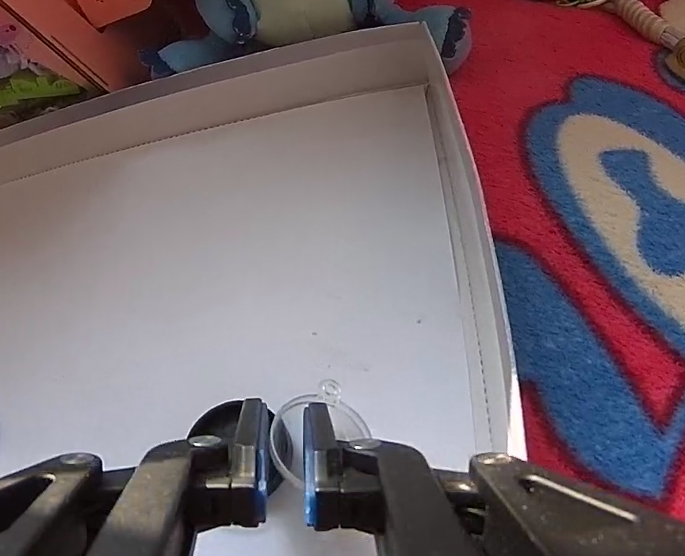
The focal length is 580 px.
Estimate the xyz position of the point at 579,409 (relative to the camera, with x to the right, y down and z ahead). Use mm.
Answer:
(72, 39, 165)

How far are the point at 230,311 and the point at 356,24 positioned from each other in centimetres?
14.5

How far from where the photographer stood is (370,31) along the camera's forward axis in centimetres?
24.4

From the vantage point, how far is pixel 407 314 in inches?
7.72

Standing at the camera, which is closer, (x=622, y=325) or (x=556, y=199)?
(x=622, y=325)

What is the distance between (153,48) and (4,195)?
0.388 feet

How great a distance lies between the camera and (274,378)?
0.630 feet

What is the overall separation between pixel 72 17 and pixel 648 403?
307 mm

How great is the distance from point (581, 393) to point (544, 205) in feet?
0.244

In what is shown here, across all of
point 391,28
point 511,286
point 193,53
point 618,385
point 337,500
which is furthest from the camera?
point 193,53

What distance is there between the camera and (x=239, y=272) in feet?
0.727

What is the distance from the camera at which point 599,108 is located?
23.5 cm

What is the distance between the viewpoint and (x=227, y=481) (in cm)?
9.2

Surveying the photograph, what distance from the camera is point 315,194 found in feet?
0.775

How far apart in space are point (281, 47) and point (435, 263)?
12.2 cm

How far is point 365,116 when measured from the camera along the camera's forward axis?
25.6 centimetres

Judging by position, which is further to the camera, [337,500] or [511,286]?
[511,286]

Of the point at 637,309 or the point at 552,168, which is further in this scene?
the point at 552,168

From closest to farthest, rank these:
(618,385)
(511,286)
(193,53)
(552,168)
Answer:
1. (618,385)
2. (511,286)
3. (552,168)
4. (193,53)

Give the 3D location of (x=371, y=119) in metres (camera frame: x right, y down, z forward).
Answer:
(0.013, -0.069, 0.254)

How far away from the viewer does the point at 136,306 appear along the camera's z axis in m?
0.223

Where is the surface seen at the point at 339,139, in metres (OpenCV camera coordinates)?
(-0.001, -0.060, 0.251)

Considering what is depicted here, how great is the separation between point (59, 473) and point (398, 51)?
226 mm
